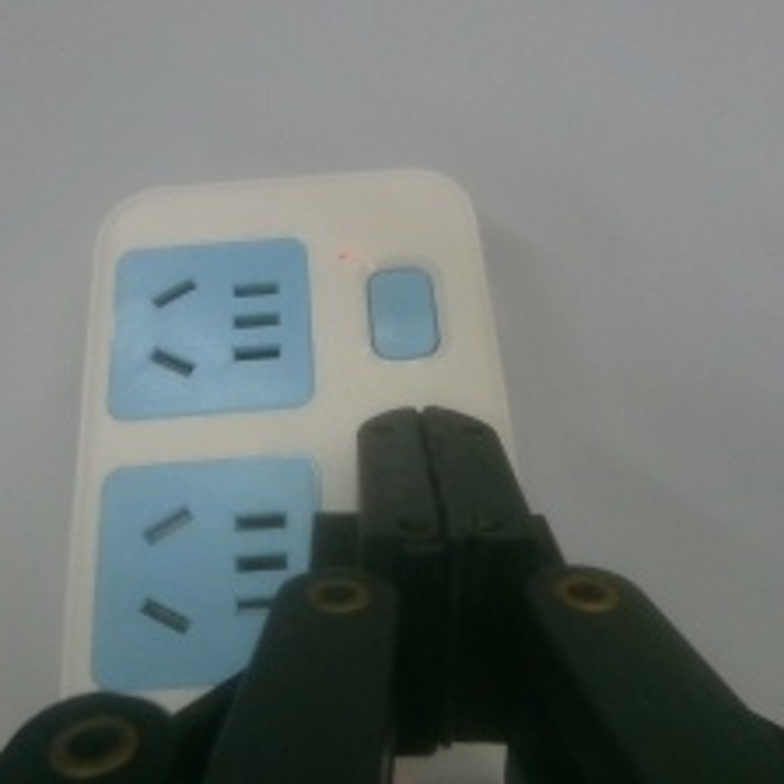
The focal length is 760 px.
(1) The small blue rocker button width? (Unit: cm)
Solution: Around 1.2 centimeters.
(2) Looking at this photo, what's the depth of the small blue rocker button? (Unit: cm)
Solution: Around 13.2 centimeters.
